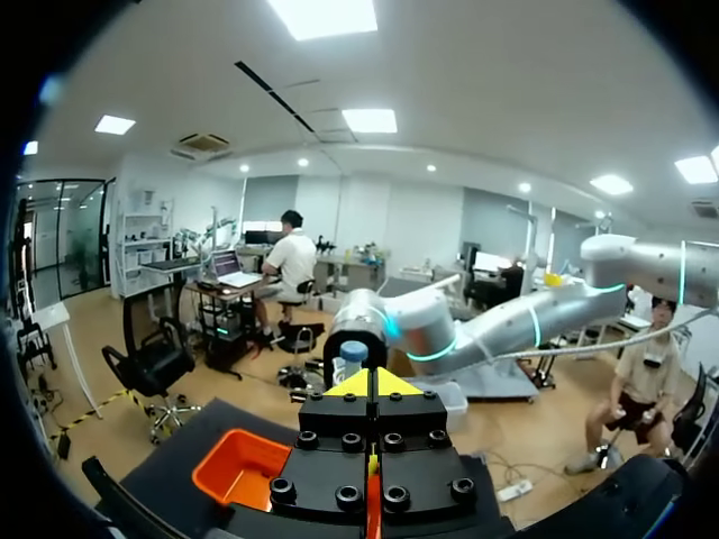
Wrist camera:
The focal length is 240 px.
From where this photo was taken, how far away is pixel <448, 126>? About 2329 millimetres.
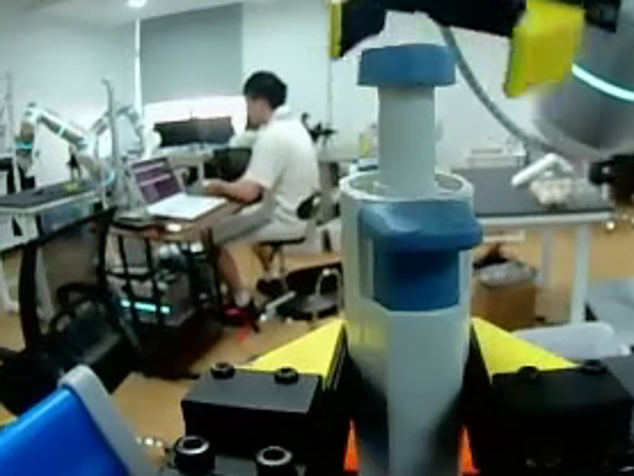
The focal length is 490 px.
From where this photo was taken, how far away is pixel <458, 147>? About 5001 millimetres.
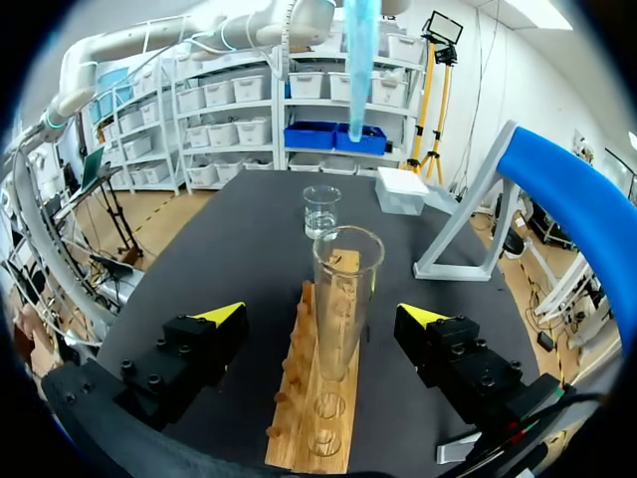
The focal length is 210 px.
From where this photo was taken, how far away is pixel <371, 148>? About 1570 millimetres.
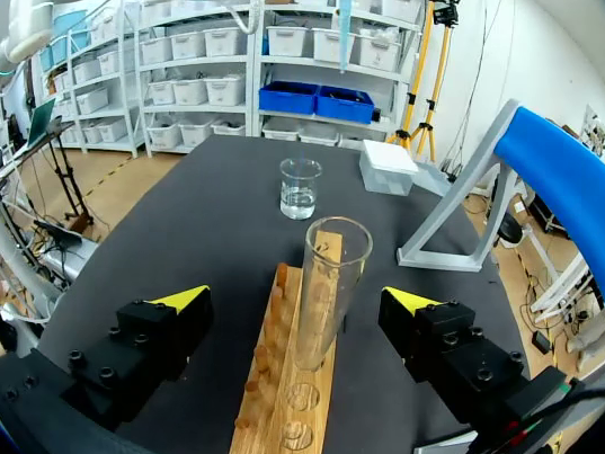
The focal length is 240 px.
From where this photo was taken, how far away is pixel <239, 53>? About 1464 millimetres.
